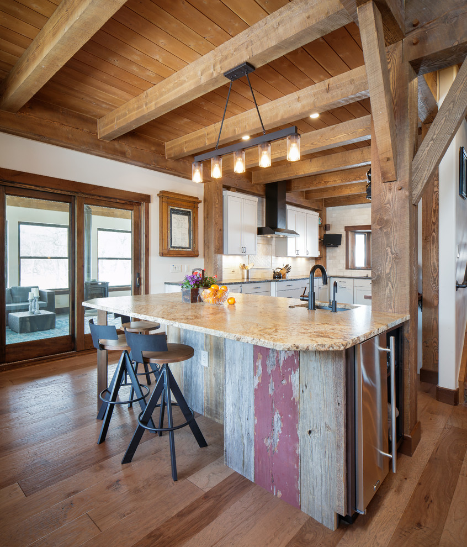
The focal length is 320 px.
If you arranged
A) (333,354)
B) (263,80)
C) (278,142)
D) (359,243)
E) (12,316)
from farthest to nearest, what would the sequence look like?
(359,243) → (278,142) → (12,316) → (263,80) → (333,354)

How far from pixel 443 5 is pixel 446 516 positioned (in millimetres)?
2990

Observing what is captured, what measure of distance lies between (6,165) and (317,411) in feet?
12.9

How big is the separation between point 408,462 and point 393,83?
243 centimetres

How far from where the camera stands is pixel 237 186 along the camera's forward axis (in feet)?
19.0

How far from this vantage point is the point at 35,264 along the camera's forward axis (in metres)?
3.82

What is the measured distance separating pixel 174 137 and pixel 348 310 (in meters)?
3.61

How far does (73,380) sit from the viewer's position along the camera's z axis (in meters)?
3.34

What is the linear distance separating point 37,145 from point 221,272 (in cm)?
307

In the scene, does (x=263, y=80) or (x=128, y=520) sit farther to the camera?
(x=263, y=80)

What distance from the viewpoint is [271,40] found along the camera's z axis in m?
2.23

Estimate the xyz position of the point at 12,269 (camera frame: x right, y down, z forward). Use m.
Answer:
(-2.49, -0.04, 3.66)

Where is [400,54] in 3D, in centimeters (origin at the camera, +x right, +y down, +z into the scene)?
(111, -145, 215)

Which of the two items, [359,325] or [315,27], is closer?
[359,325]

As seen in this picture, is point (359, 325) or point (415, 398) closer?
point (359, 325)

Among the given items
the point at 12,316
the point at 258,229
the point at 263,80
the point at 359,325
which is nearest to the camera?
the point at 359,325

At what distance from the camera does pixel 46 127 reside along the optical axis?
3658mm

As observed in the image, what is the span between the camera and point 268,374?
5.55 ft

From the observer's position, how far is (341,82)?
2.91 meters

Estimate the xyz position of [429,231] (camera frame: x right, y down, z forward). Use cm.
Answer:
(186, -40, 307)

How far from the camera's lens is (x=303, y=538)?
1433 mm

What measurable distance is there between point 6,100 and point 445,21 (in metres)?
3.75

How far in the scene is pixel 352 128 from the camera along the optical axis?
393 centimetres
